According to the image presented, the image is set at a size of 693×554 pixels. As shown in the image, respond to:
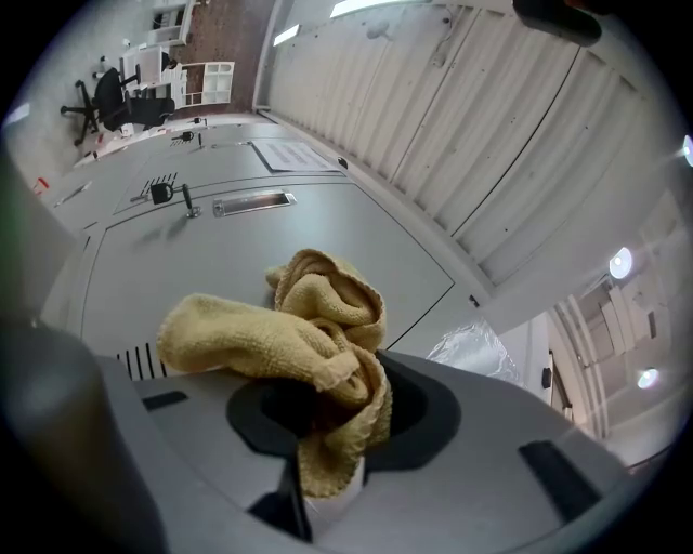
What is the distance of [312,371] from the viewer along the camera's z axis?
0.061 m

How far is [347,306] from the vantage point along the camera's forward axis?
0.304 feet

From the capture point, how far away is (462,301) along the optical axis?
19.9cm

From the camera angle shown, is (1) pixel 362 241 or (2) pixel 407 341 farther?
(1) pixel 362 241

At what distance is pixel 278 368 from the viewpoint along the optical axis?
0.194 ft

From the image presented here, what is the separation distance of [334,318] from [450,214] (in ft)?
4.419

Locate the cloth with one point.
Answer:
(313, 347)

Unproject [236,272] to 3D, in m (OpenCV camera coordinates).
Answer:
(-0.096, 0.000, 0.128)

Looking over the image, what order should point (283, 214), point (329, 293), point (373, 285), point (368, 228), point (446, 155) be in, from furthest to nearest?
point (446, 155), point (368, 228), point (283, 214), point (373, 285), point (329, 293)

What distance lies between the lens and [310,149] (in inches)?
14.86

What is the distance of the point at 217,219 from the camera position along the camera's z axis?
0.154m

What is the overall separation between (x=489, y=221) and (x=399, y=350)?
1254 mm

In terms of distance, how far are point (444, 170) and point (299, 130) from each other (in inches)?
83.31

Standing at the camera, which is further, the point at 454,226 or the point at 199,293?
the point at 454,226

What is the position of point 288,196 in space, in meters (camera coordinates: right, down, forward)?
(-0.083, -0.109, 0.216)

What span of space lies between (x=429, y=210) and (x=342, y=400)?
4.689ft

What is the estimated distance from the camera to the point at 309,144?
410 millimetres

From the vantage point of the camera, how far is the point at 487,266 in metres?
0.962
